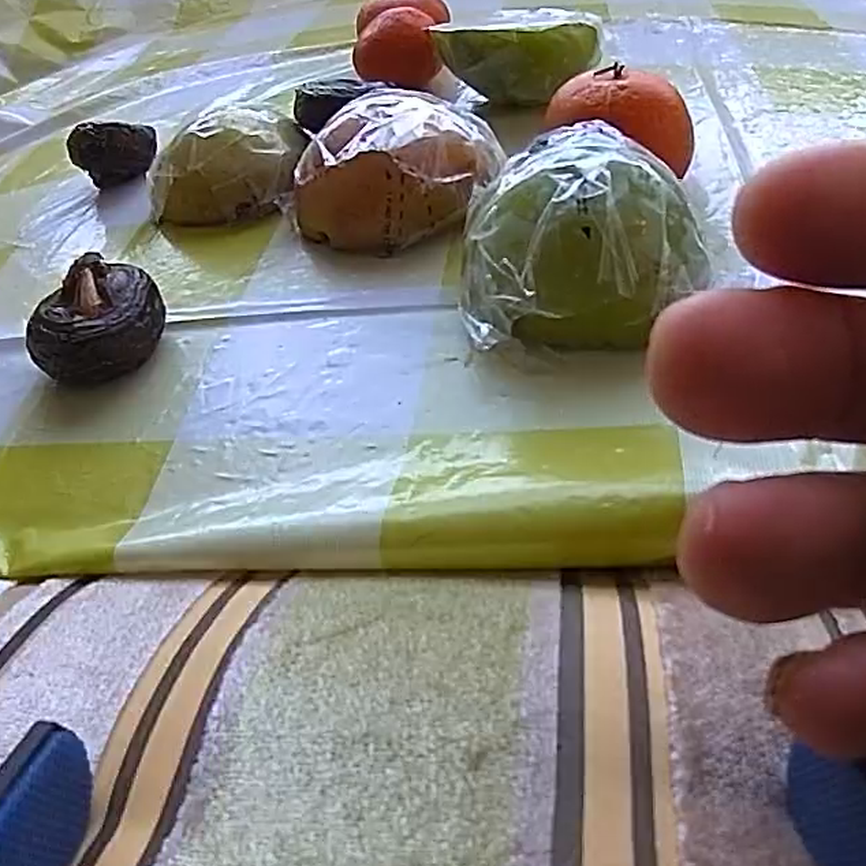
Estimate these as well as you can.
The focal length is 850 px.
From the image, the width of the plastic-wrapped green fruit at (x=583, y=239) is estimated at 6 cm.
In camera coordinates, the dark wrinkled fruit at (x=99, y=325) has a depth of 20 cm.
